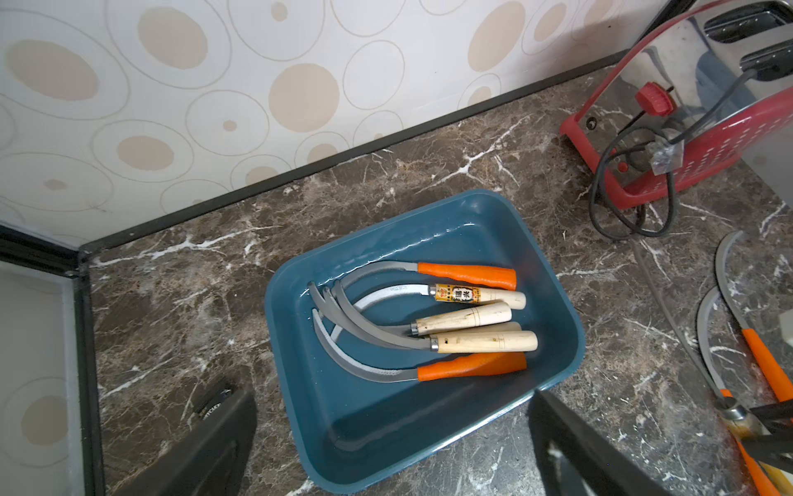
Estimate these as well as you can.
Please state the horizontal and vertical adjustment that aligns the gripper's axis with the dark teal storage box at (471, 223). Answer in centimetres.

right 12.4 centimetres, down 8.0 centimetres

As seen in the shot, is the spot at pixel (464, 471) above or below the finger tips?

below

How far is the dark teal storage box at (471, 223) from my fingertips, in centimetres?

37.6 centimetres

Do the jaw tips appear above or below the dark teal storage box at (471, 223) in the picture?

below

